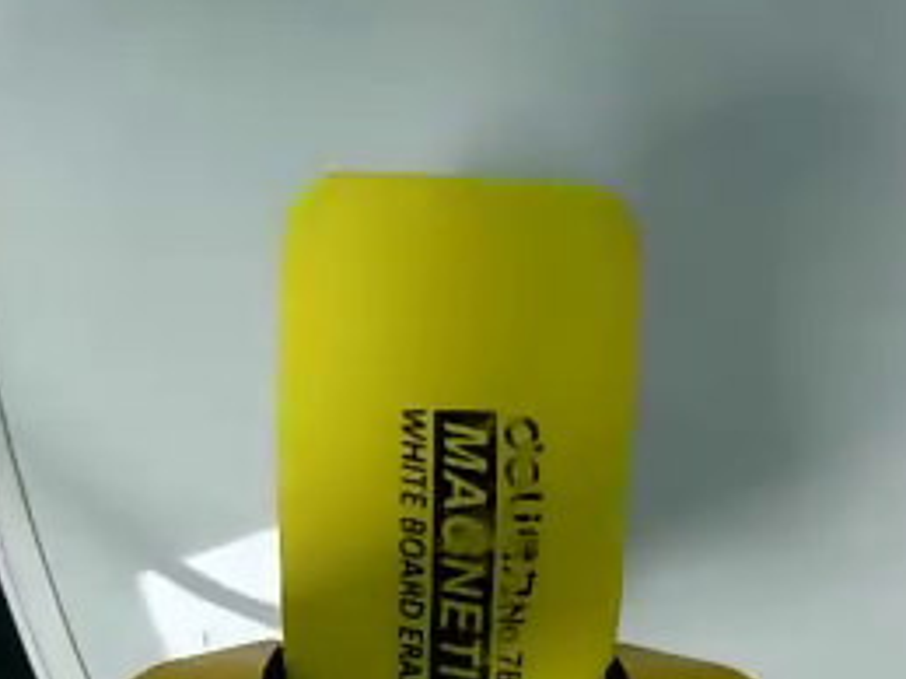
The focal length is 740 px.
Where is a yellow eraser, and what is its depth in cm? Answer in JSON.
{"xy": [463, 309], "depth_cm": 9.0}
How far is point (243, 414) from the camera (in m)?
0.176
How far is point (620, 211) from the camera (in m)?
0.093
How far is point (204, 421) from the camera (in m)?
0.176
